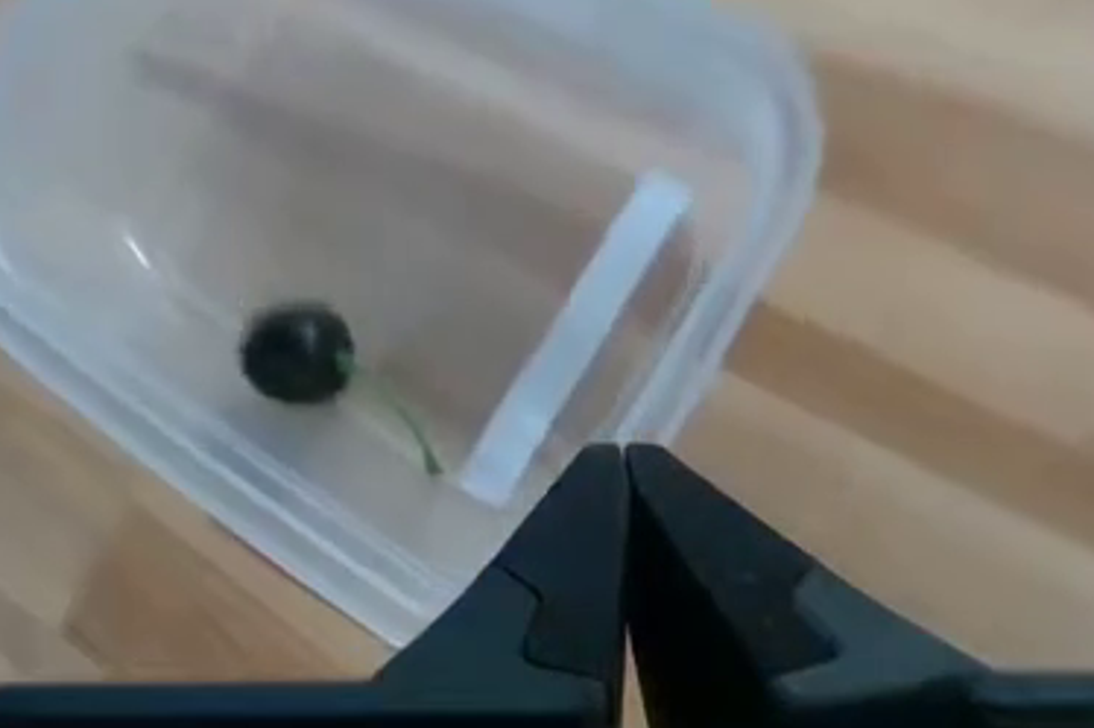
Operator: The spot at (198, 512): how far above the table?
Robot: 0.000 m
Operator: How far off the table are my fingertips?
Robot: 0.099 m
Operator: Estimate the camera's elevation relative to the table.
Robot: 0.208 m
